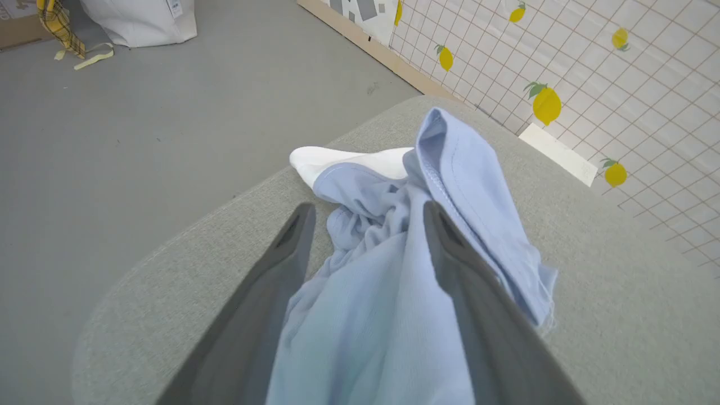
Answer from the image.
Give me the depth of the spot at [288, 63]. That's 1049 mm.
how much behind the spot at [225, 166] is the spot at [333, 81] The spot at [333, 81] sits 289 mm further back.
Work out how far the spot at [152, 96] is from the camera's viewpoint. Roughly 841 mm.
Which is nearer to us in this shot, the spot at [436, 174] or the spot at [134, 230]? Should be the spot at [436, 174].
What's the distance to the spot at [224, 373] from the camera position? About 53 mm from the camera.
